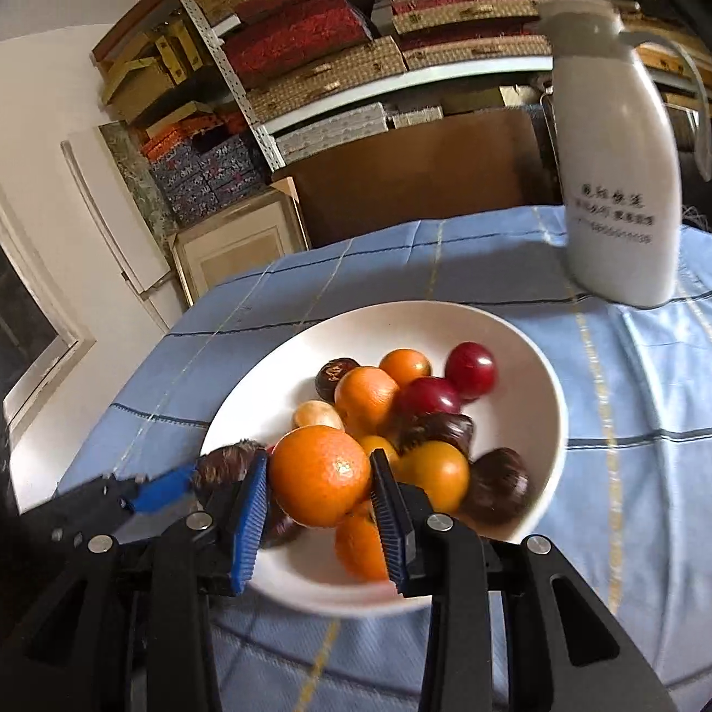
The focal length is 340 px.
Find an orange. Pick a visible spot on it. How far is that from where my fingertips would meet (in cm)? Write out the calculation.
Where the fingertips would meet: pixel (324, 466), depth ≈ 12.9 cm
Orange: pixel (320, 470), depth ≈ 10.5 cm
Forward = object depth - fingertip depth = 10.5 - 12.9 = -2.4 cm
Right of the fingertips ≈ -0.2 cm
Down from the fingertips ≈ -0.5 cm
Straight-line distance = √(forward² + right² + down²) = √((-2.4)² + (-0.2)² + (-0.5)²) = 2.5 cm
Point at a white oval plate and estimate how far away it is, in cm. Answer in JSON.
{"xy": [524, 416], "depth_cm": 18.5}
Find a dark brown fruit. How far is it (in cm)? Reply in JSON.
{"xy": [497, 495], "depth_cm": 14.2}
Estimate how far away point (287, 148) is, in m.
1.005
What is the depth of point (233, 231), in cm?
118.8
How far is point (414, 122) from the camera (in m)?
0.820
